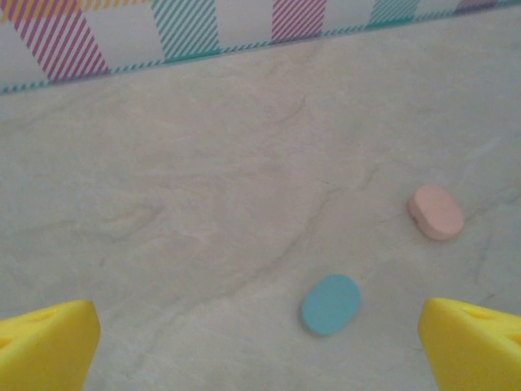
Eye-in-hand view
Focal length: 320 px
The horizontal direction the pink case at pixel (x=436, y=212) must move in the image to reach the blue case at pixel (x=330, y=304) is left.
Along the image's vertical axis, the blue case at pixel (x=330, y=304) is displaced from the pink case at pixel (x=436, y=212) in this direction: down.
